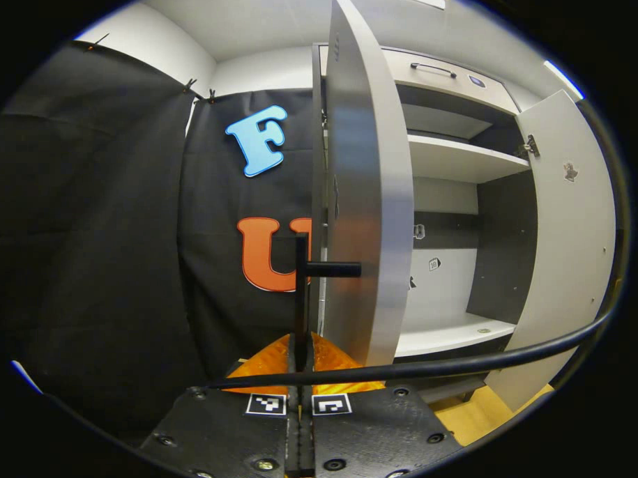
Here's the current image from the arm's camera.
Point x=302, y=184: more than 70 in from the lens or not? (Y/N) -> N
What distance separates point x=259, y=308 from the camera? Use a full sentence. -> Point x=259, y=308 lies at roughly 31.1 in from the camera.
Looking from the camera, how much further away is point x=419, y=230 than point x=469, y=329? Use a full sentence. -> In this image, point x=419, y=230 is behind point x=469, y=329 by roughly 5.9 in.
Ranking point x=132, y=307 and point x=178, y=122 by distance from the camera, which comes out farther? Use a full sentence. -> Of point x=132, y=307 and point x=178, y=122, the one sitting further away is point x=178, y=122.
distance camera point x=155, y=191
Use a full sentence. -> The estimated depth of point x=155, y=191 from the camera is 22.7 in.
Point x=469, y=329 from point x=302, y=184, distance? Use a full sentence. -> The 3D distance between point x=469, y=329 and point x=302, y=184 comes to 29.3 in.
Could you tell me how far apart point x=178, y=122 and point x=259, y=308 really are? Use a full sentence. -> Measured point to point, point x=178, y=122 and point x=259, y=308 are 34.6 in apart.
